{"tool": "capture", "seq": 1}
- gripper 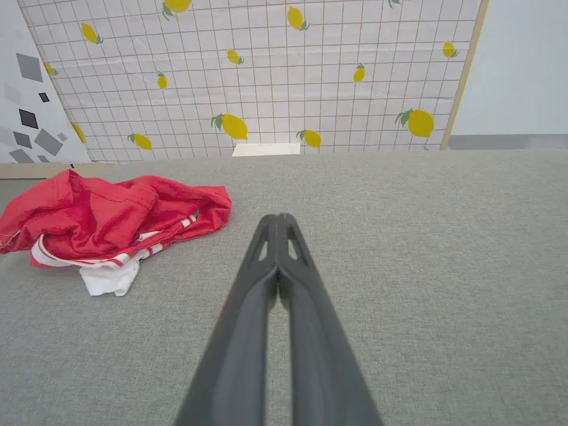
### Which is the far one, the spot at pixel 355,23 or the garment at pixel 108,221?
The spot at pixel 355,23

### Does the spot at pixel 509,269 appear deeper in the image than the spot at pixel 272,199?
No

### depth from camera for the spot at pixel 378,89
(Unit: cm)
Roughly 85.1 cm

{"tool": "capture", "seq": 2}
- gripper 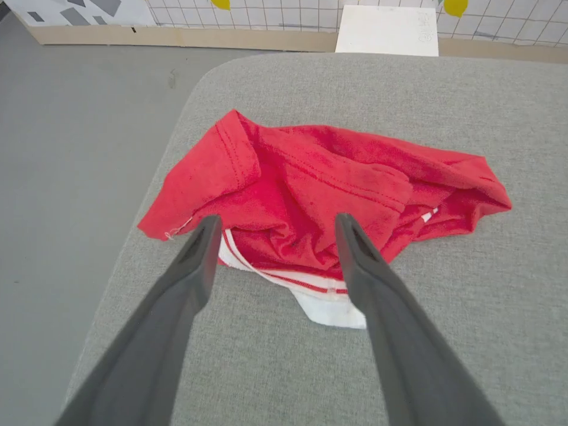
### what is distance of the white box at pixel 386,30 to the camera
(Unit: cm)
Roughly 66.1 cm

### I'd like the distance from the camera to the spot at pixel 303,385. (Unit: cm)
Roughly 18.9 cm

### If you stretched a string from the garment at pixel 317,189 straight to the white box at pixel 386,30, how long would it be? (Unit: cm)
Roughly 66.7 cm

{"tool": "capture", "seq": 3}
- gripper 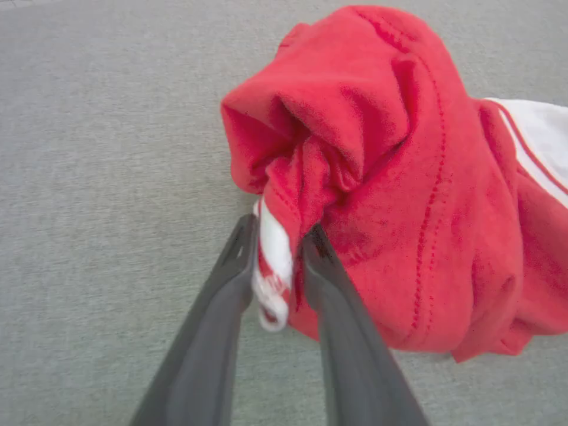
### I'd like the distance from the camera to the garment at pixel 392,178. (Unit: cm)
Roughly 9.9 cm

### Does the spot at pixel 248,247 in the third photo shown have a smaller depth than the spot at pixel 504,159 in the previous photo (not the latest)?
Yes

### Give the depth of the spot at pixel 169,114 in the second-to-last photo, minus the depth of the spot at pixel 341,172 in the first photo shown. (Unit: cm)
43.1 cm

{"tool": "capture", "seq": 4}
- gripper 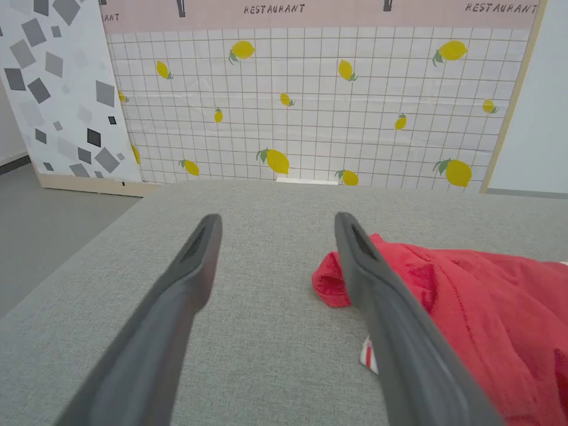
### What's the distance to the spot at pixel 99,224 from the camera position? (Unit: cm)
Roughly 104.1 cm

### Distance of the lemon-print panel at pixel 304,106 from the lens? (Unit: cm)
Roughly 91.7 cm

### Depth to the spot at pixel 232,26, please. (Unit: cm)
Roughly 82.5 cm

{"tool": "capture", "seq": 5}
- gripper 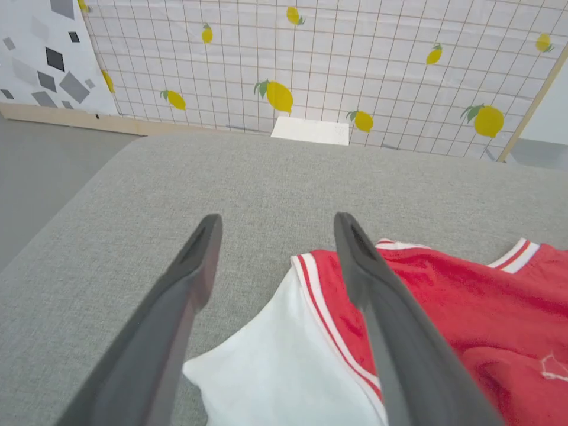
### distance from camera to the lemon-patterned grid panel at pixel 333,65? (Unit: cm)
Roughly 76.7 cm

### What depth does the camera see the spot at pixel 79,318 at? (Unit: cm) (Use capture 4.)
Roughly 26.3 cm

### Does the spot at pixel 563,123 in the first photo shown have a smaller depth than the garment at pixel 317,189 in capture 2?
No

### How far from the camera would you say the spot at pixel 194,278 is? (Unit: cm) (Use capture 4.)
Roughly 7.9 cm

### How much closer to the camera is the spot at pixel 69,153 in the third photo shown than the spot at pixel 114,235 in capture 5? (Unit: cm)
8.8 cm

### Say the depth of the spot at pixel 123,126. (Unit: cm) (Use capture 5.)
Roughly 101.9 cm

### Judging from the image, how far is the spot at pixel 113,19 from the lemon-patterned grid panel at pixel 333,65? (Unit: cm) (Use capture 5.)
Roughly 62.9 cm

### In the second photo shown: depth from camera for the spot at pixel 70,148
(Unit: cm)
Roughly 81.3 cm

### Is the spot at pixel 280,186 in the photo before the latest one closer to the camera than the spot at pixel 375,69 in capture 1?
Yes

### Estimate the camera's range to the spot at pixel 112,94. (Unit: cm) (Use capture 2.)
Roughly 89.1 cm

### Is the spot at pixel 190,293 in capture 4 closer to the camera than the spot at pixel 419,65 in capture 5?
Yes

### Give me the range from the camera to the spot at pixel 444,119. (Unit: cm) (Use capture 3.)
Roughly 9.9 cm

